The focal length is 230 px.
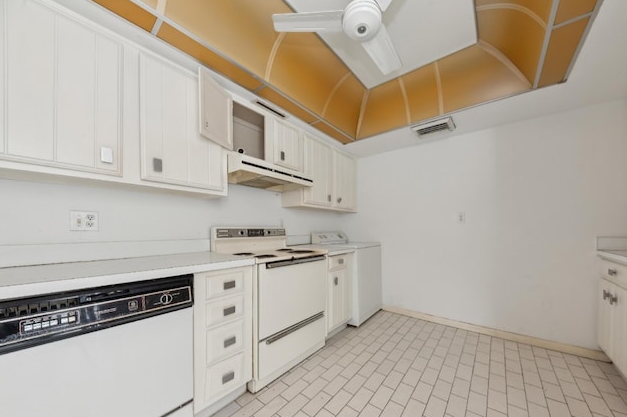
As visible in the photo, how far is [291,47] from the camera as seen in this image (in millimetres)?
1918

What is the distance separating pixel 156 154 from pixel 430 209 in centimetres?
293

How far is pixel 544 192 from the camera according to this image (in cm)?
226

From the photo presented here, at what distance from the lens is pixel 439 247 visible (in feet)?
9.33

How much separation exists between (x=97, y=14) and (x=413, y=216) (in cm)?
331

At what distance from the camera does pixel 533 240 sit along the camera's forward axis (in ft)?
7.56

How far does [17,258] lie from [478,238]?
370 centimetres

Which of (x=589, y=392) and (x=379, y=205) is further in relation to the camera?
(x=379, y=205)

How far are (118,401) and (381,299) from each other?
9.50 feet

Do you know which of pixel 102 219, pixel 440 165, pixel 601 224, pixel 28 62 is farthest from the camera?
pixel 440 165

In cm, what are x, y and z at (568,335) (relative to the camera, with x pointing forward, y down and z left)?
(211, 119, -240)

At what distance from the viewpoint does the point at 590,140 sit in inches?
82.2

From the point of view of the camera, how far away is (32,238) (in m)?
1.23

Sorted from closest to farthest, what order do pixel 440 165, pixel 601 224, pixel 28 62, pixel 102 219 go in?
pixel 28 62
pixel 102 219
pixel 601 224
pixel 440 165

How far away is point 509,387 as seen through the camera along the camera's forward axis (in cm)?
165

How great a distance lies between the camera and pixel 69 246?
1326 millimetres

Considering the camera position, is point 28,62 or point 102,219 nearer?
point 28,62

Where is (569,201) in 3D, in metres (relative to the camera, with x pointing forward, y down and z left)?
(2.15, -0.07, -2.45)

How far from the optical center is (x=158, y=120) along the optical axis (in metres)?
1.45

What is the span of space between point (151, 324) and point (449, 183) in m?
3.12

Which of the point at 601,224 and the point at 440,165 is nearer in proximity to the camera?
the point at 601,224

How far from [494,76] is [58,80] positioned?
3054mm

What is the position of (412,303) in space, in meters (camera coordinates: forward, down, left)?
(2.99, 1.26, -1.31)
